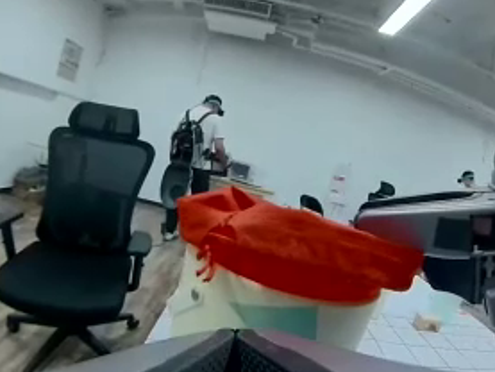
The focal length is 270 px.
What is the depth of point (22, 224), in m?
2.262
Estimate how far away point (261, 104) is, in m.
3.950
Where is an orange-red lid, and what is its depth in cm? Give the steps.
Position in the image: (292, 251)
Opposite edges: (287, 292), (305, 211)
Size in the image = √((305 − 287)² + (292 − 211)²) = 83 px
Real size ≈ 4.8 cm
Distance = focal length × real size ÷ size in the image = 270 × 4.8 ÷ 83 = 15.6 cm
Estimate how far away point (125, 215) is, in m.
1.231
